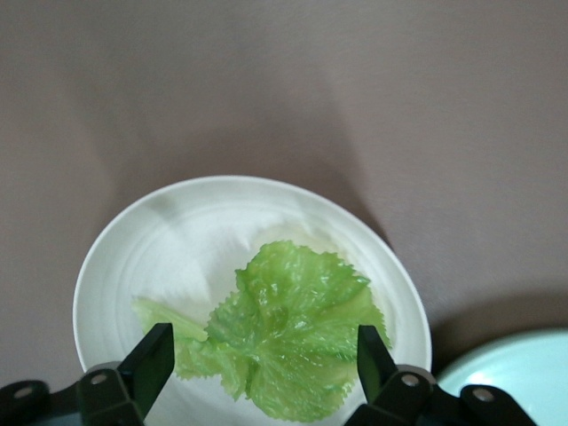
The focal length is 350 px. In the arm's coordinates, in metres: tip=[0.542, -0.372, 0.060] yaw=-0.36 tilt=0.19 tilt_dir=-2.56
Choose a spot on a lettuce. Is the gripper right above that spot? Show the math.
Lettuce: at (288, 333)
Spot straight below the gripper: (278, 300)
Offset right in the image: about 0.006 m
Offset up in the image: about -0.024 m
Image right, in the arm's axes = (cos(yaw), sin(yaw)) = (cos(-0.36), sin(-0.36)) = (0.936, -0.352)
Image up, in the arm's axes = (-sin(yaw), cos(yaw)) = (0.352, 0.936)
Move = offset right * image right + offset up * image up = 0.006 * (0.936, -0.352) + (-0.024) * (0.352, 0.936) = (-0.003, -0.025) m
New position = tip + move = (0.542, -0.372) + (-0.003, -0.025) = (0.539, -0.397) m
Distance to move = sqrt((-0.003)^2 + (-0.025)^2) = 0.025 m
Lined up (within 0.02 m)? 0.025 >= 0.02, so no
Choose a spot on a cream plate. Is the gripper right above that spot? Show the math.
Cream plate: at (178, 240)
Spot straight below the gripper: (278, 300)
Offset right in the image: about -0.065 m
Offset up in the image: about 0.034 m
Image right, in the arm's axes = (cos(yaw), sin(yaw)) = (cos(-0.36), sin(-0.36)) = (0.936, -0.352)
Image up, in the arm's axes = (-sin(yaw), cos(yaw)) = (0.352, 0.936)
Move = offset right * image right + offset up * image up = -0.065 * (0.936, -0.352) + 0.034 * (0.352, 0.936) = (-0.049, 0.055) m
New position = tip + move = (0.542, -0.372) + (-0.049, 0.055) = (0.493, -0.317) m
Distance to move = sqrt((-0.049)^2 + 0.055^2) = 0.074 m
Lined up (within 0.02 m)? 0.074 >= 0.02, so no
